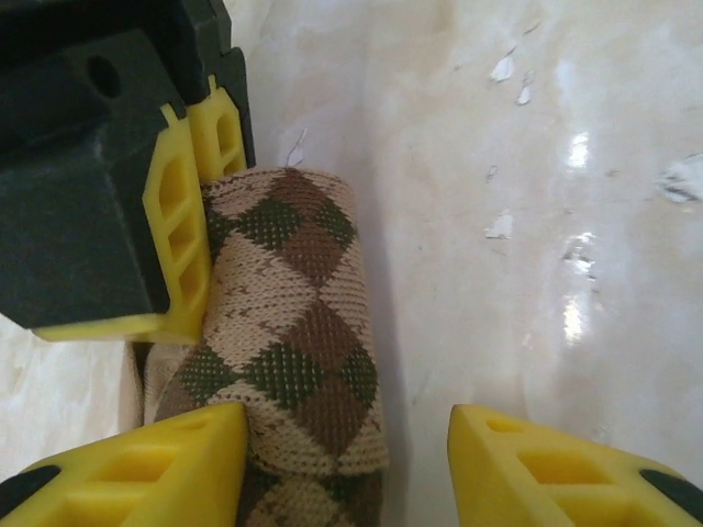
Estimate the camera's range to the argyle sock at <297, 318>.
9.5cm
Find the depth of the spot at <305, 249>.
10.1cm
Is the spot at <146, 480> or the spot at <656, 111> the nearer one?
the spot at <146, 480>
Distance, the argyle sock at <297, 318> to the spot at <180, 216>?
3.2cm
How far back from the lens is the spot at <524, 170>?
11.4cm
